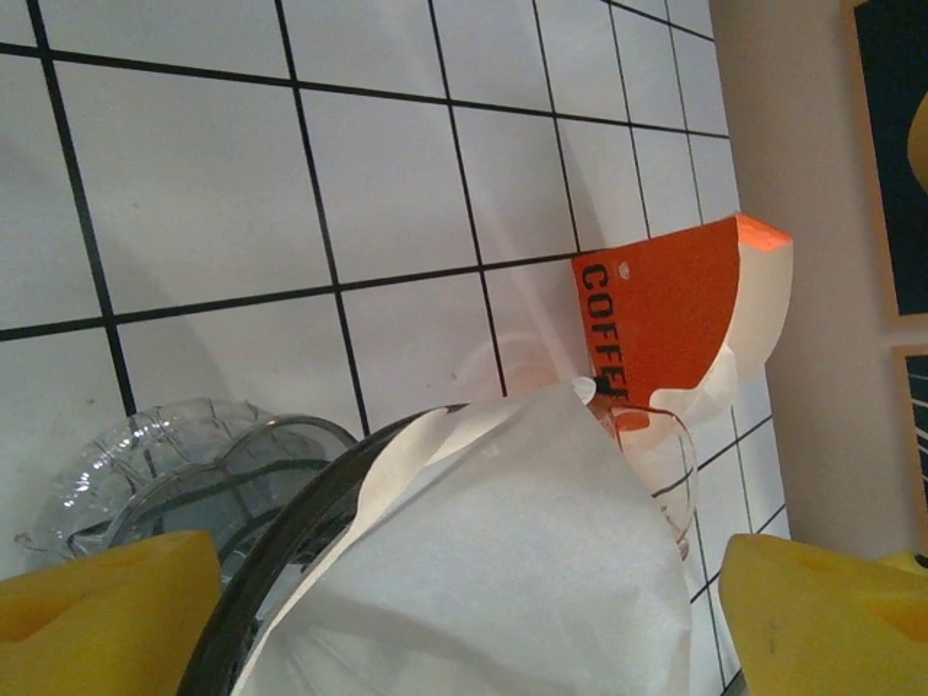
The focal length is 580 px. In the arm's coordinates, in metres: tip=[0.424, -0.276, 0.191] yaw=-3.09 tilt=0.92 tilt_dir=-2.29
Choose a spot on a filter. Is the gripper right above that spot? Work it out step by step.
Filter: pixel (493, 580)
Where the gripper would land: (380, 539)
Gap right in the image ≈ 0.023 m
Gap up in the image ≈ -0.010 m
Image right, in the arm's axes = (cos(yaw), sin(yaw)) = (cos(-3.09), sin(-3.09)) = (-0.999, -0.052)
Image up, in the arm's axes = (-sin(yaw), cos(yaw)) = (0.052, -0.999)
Move = gap right * image right + gap up * image up = 0.023 * (-0.999, -0.052) + (-0.010) * (0.052, -0.999) = (-0.023, 0.009) m
Goal = tip + move = (0.424, -0.276) + (-0.023, 0.009) = (0.401, -0.267) m
Distance to move = sqrt((-0.023)^2 + 0.009^2) = 0.025 m
Lined up (within 0.02 m)? 0.025 >= 0.02, so no
